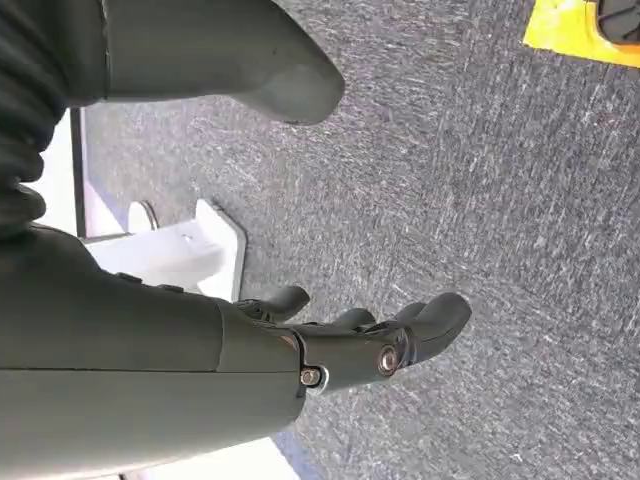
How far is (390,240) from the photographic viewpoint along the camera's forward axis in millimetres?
779

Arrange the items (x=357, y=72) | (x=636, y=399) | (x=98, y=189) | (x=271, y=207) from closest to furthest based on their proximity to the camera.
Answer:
1. (x=636, y=399)
2. (x=357, y=72)
3. (x=271, y=207)
4. (x=98, y=189)

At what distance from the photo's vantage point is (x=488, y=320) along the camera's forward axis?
0.642m

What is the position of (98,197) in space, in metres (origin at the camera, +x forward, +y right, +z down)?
(2.374, -1.171, -0.225)

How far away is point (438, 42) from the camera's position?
643mm

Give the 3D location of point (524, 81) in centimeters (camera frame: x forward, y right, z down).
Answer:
(55.0, 26.9, -20.9)

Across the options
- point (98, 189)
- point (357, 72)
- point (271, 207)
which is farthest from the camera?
point (98, 189)

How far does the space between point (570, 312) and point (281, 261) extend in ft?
2.225

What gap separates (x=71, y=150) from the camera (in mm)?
2524

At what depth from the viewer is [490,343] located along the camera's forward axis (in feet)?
2.112

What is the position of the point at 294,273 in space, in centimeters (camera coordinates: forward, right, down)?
(103.8, -5.9, 8.0)

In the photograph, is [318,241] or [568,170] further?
[318,241]

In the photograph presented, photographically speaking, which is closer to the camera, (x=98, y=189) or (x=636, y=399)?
(x=636, y=399)

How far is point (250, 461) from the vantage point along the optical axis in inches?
50.25

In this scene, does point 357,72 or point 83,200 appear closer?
point 357,72

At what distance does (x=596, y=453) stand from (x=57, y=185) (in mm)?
2818

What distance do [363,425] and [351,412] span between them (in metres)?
0.040

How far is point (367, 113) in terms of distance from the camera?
779mm

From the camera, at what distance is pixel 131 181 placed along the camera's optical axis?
6.255 ft

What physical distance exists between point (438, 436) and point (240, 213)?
29.43 inches

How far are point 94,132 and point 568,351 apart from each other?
232.7cm

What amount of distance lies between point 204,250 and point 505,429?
88.0cm

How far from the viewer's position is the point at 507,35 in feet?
1.835
